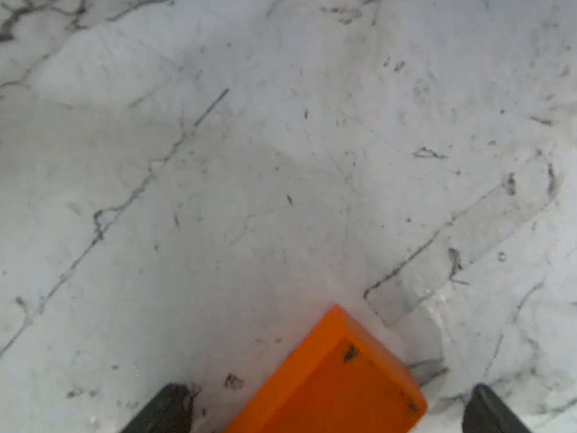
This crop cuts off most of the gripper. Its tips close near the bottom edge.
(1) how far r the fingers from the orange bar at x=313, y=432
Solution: The orange bar at x=313, y=432 is 1.1 centimeters away.
